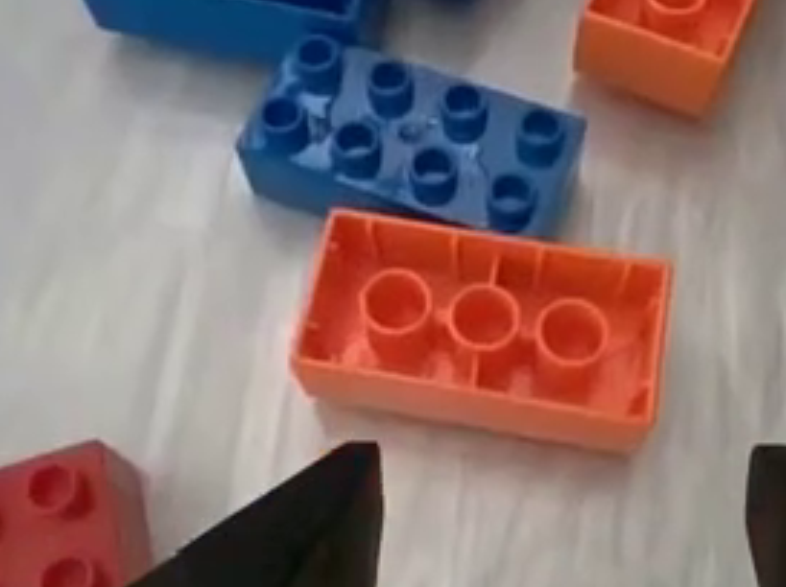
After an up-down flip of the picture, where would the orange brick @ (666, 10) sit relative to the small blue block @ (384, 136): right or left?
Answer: Right.
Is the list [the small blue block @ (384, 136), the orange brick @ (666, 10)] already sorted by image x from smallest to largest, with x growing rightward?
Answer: Yes.
